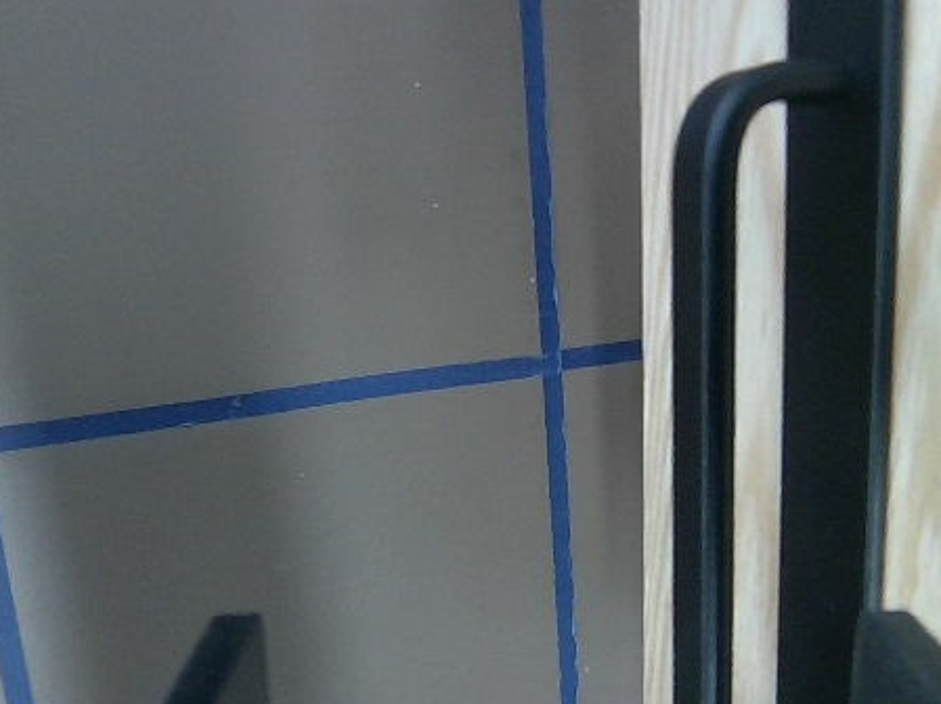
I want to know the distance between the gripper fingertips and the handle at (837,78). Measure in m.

Approximately 0.124m

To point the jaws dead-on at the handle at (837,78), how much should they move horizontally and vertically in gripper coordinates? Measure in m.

Right: 0.057m; up: 0.092m

